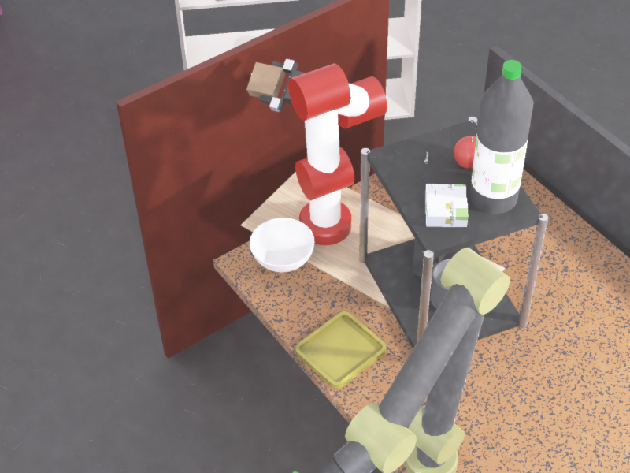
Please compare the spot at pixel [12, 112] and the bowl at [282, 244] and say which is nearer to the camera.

The bowl at [282, 244].

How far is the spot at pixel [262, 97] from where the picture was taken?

The spot at pixel [262, 97] sits about 2.54 m away.

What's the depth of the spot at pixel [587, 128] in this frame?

The spot at pixel [587, 128] sits about 2.46 m away.

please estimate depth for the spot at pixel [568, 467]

Roughly 2.13 m from the viewpoint.

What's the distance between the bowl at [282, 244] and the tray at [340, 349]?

My estimate is 0.30 m.

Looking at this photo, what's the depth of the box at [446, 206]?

About 2.09 m from the camera.

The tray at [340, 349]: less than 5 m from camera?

Yes

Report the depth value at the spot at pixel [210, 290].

About 3.11 m.

